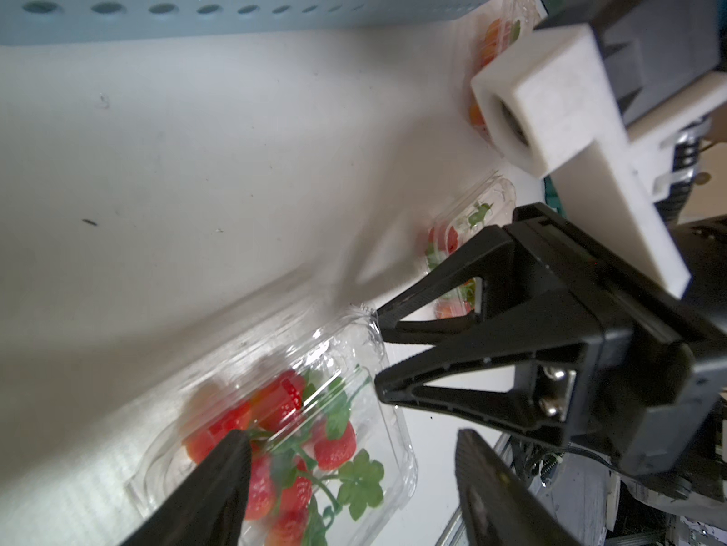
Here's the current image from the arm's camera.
Question: Find the distance between the spot at [45, 368] and the camera. (in inches)
Answer: About 3.6in.

Question: What distance separates the spot at [136, 98] from the camera, in inches?
Answer: About 4.0in.

Question: Need depth of the spot at [654, 82] from the camera. (in inches)
Answer: About 3.5in.

Question: Okay, the spot at [302, 443] versus the spot at [15, 391]: which one's closer to the camera?
Answer: The spot at [15, 391].

Question: depth from camera for the spot at [162, 522]
(in inches)
Answer: About 2.4in.

Question: What is the Euclidean distance between the spot at [162, 522] and the spot at [15, 391], in inches?
Answer: About 2.8in.

Question: Checking: how far is the spot at [2, 262] from my camera right now, in inches?
Answer: About 3.3in.

